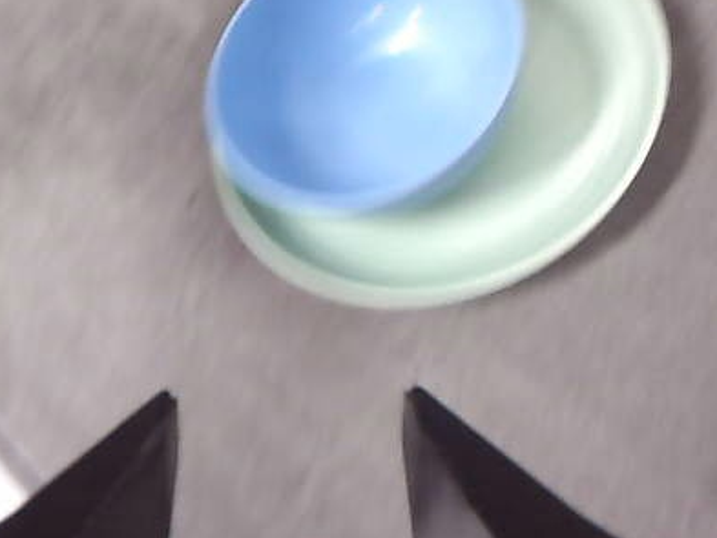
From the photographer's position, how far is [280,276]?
1.251 feet

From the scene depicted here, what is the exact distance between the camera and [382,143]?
0.38 meters

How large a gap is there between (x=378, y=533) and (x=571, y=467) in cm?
7.7

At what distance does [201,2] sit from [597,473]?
0.32 metres

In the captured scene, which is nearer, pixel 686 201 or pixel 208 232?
pixel 686 201

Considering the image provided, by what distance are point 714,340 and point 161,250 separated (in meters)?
0.25

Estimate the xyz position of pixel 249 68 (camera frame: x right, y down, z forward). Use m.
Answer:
(-0.050, -0.092, 0.370)

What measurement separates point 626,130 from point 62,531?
300 mm

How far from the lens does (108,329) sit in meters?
0.40

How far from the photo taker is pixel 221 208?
404 millimetres

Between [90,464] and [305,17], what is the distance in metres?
0.32

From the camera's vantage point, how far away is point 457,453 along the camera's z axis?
0.10 meters

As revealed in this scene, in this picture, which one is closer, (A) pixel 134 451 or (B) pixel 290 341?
(A) pixel 134 451

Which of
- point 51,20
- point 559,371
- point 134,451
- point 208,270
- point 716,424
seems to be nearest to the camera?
point 134,451

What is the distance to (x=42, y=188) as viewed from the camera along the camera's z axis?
0.44 m

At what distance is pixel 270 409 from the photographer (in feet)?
1.18

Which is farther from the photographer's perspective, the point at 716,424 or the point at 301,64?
the point at 301,64

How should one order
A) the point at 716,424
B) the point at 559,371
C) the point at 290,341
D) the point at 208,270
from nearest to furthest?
the point at 716,424 → the point at 559,371 → the point at 290,341 → the point at 208,270

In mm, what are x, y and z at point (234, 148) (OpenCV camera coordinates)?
(-53, -52, 346)

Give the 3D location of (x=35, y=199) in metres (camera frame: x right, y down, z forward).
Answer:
(-0.179, -0.038, 0.442)

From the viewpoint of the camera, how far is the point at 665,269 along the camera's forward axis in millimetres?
329

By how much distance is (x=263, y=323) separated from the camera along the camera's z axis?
375mm

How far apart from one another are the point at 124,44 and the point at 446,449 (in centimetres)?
41.5
